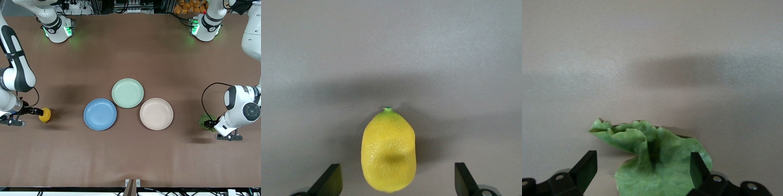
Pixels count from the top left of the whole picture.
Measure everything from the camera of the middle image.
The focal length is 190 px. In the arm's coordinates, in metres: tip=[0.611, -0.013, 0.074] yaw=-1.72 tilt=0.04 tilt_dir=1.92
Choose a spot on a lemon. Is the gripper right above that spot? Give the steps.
Lemon: at (389, 150)
Where the gripper would land: (401, 152)
Error right in the picture ≈ -0.012 m
Error up in the picture ≈ 0.003 m
Picture right, in the arm's axes = (cos(yaw), sin(yaw)) = (cos(-1.72), sin(-1.72)) = (-0.149, -0.989)
Picture up, in the arm's axes = (-sin(yaw), cos(yaw)) = (0.989, -0.149)
Move = error right × picture right + error up × picture up = -0.012 × (-0.149, -0.989) + 0.003 × (0.989, -0.149) = (0.005, 0.011) m
Target = tip + move = (0.611, -0.013) + (0.005, 0.011) = (0.616, -0.002) m
Distance to move = √(0.005² + 0.011²) = 0.012 m
Lined up (within 0.02 m)? 0.012 < 0.02, so yes
